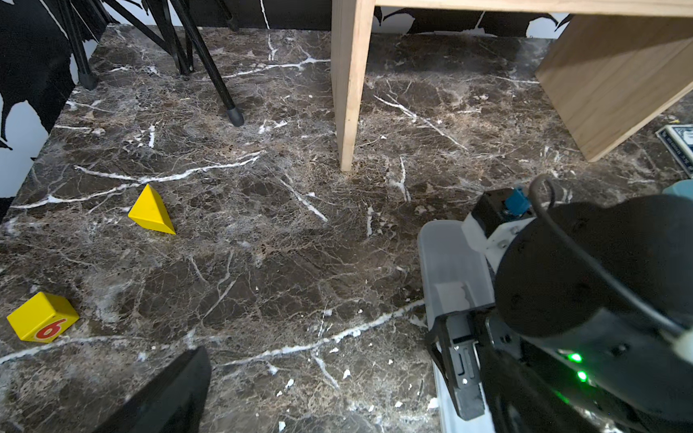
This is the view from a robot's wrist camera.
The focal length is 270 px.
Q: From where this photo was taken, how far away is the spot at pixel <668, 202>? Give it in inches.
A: Its depth is about 3.4in.
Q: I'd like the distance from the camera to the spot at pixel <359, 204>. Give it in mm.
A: About 349mm.
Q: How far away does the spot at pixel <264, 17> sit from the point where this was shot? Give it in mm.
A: Close to 508mm.
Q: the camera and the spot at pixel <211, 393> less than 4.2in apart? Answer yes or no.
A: No.
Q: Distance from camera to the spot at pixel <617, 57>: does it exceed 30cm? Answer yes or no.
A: Yes.
